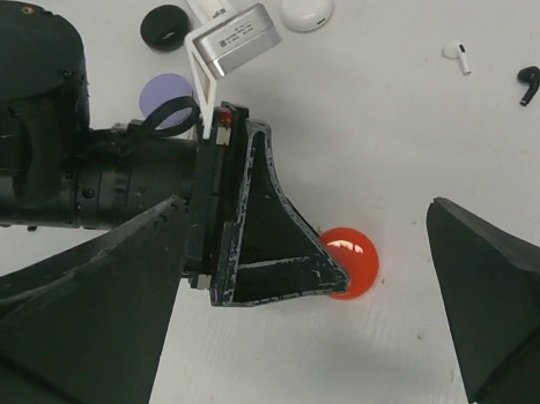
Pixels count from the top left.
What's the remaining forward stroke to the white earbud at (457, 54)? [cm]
22 centimetres
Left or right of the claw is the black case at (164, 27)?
left
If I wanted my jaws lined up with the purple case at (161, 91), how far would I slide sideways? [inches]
left: 5 inches
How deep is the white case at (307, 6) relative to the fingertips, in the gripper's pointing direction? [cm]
28 centimetres
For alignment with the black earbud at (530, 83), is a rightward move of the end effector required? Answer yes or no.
yes
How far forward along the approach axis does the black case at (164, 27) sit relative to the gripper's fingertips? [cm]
28 centimetres
